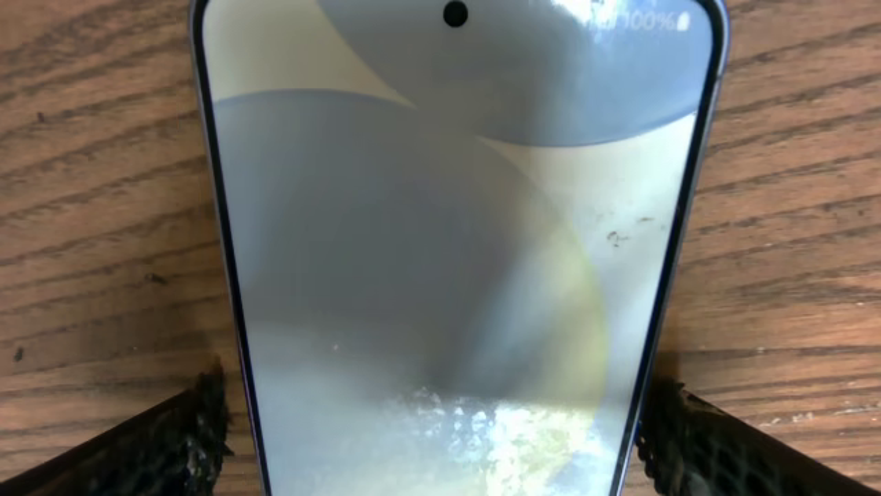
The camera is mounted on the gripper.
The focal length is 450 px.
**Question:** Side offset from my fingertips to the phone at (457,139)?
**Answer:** Just about 0.003 meters to the right.

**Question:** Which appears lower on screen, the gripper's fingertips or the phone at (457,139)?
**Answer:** The gripper's fingertips are lower in the photo.

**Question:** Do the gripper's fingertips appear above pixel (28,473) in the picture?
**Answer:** Yes.

